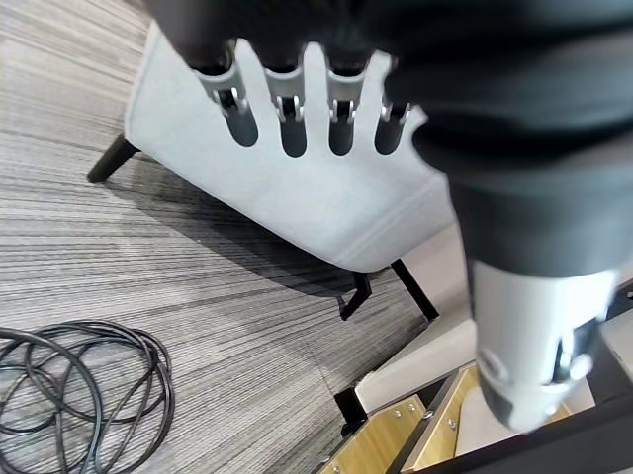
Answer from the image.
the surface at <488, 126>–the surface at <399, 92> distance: 2 cm.
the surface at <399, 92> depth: 6 cm.
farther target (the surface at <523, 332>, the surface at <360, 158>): The surface at <360, 158>.
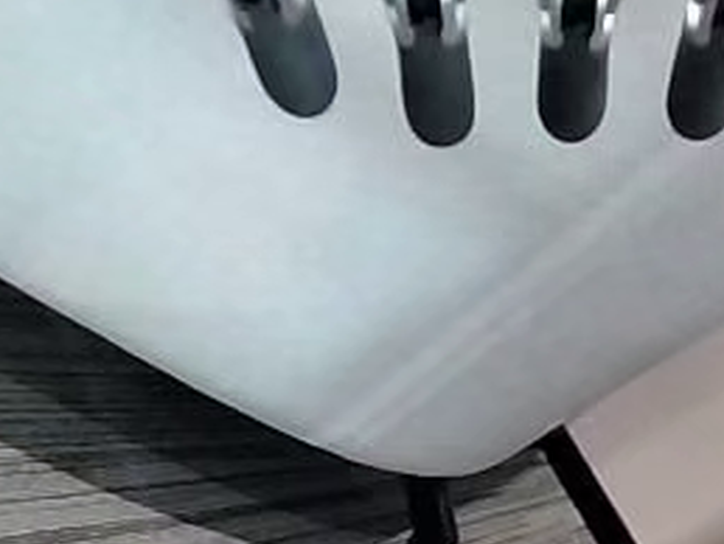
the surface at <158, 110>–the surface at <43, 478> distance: 29 cm.
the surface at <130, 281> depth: 49 cm.
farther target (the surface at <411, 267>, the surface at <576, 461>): The surface at <576, 461>.
